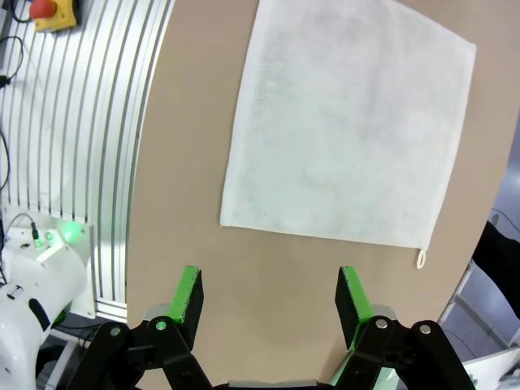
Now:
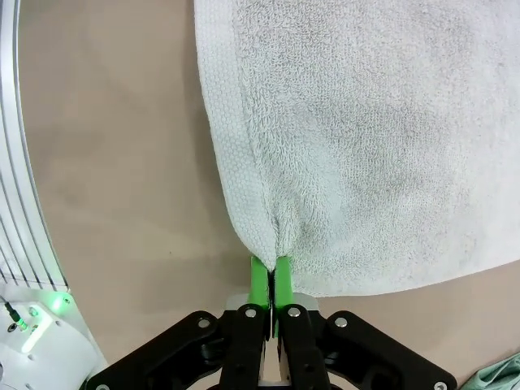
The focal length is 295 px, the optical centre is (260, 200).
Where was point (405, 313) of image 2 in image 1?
[301, 251]
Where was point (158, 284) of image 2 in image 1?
[186, 202]
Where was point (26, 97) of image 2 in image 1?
[152, 99]
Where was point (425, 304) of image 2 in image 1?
[313, 249]
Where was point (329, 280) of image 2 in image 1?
[264, 214]
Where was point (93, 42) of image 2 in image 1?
[194, 90]
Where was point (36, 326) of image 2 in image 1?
[49, 246]
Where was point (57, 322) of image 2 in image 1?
[66, 247]
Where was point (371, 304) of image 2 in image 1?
[283, 238]
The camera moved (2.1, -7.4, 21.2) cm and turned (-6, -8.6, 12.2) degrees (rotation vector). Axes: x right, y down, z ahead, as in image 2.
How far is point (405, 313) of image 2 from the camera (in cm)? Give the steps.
Same point in image 1: (301, 251)
Lens distortion: too large to triangulate
Estimated depth ≈ 19.0 cm
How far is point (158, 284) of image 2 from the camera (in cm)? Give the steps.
Same point in image 1: (186, 202)
Lens distortion: too large to triangulate
Estimated depth ≈ 16.8 cm
